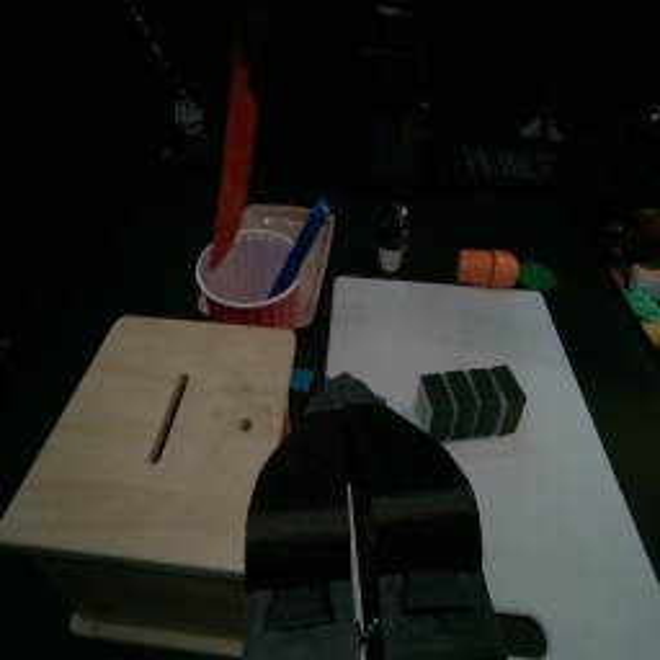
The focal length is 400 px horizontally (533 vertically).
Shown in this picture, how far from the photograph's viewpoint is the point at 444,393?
1.089 feet

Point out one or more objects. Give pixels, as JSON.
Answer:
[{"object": "wooden box", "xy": [168, 439]}]

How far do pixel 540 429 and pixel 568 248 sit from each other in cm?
28.3

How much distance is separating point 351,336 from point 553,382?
20.5 cm

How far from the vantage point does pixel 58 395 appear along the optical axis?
373mm

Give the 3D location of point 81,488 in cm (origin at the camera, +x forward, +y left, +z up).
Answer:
(18.4, 11.7, -5.5)

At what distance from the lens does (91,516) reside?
0.577 ft

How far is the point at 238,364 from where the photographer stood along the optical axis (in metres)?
0.244

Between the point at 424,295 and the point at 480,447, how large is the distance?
6.85 inches

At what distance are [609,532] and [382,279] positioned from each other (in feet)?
0.974

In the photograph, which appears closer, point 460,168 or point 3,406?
point 3,406

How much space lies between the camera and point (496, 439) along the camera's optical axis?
0.348m

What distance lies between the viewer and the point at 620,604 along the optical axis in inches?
10.42

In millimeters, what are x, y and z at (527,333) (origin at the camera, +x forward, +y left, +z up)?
(436, -215, -2)

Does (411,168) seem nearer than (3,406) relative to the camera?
No

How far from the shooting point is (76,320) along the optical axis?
439 mm

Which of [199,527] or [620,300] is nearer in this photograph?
[199,527]

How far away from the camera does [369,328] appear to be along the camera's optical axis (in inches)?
17.33
